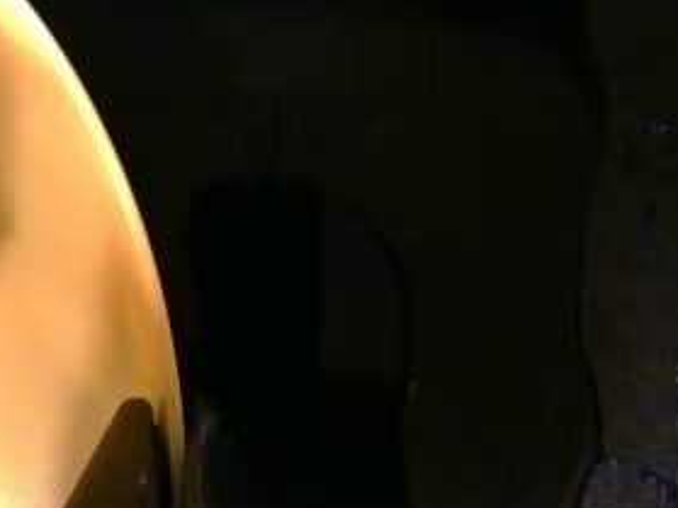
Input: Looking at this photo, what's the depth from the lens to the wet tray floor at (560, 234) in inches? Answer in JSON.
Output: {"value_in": 5.2}
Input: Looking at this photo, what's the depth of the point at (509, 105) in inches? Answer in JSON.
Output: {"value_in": 5.1}
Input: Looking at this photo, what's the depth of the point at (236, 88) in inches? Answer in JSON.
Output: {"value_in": 4.9}
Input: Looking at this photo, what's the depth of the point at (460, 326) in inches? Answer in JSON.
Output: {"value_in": 5.1}
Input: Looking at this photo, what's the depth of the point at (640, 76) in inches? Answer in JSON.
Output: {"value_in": 5.2}
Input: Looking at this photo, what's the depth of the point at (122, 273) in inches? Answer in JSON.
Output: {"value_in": 4.4}
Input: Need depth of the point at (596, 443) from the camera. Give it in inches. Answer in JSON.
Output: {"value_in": 5.2}
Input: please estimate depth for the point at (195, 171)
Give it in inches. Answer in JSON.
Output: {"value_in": 4.9}
